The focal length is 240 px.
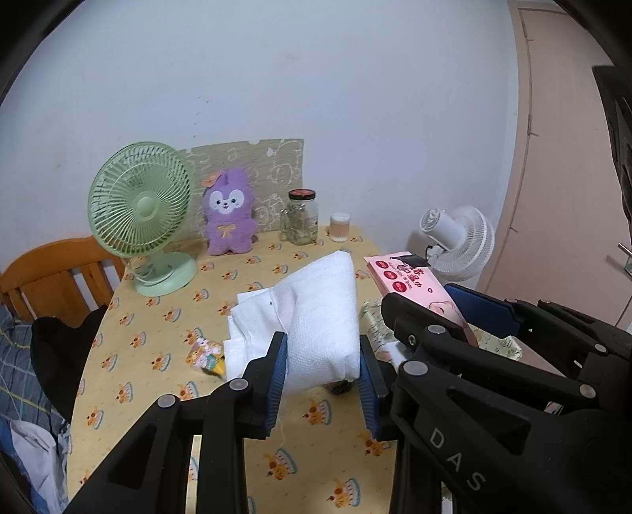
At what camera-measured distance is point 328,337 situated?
3.99 inches

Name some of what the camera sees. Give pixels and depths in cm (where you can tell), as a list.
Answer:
- folded white towel [322,316]: 10.8 cm
- bench [59,276]
- small colourful packet [205,351]: 32.2 cm

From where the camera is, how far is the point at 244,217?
1.922ft

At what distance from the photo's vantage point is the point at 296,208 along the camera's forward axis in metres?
0.605

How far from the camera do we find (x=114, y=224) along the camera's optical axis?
0.300 meters

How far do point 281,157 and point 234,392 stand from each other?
0.666 m

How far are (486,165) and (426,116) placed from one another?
1.438 feet

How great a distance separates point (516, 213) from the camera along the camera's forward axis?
878 mm

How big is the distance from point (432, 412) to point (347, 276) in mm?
85

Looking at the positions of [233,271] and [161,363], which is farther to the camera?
[233,271]

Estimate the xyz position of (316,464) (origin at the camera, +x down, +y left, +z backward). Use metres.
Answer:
(0.216, 0.002, -0.218)

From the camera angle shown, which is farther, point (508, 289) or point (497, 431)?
point (508, 289)

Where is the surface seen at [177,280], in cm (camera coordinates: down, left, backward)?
(0.9, 31.9, -48.5)

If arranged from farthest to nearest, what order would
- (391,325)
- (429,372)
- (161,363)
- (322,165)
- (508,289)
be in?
(508,289) → (322,165) → (161,363) → (391,325) → (429,372)

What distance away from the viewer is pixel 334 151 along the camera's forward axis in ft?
2.144

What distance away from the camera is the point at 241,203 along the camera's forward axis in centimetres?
57.3

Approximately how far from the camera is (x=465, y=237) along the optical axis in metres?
0.729

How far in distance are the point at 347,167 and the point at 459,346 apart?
0.722m
